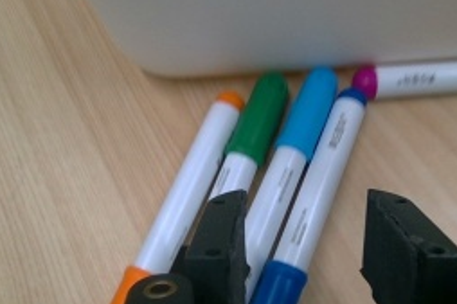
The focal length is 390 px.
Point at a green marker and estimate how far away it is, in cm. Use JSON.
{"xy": [261, 116], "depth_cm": 17.4}
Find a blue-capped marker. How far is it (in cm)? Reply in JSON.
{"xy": [285, 272], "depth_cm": 15.0}
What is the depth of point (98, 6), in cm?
14.8
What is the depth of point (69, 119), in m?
0.187
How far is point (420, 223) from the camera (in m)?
0.082
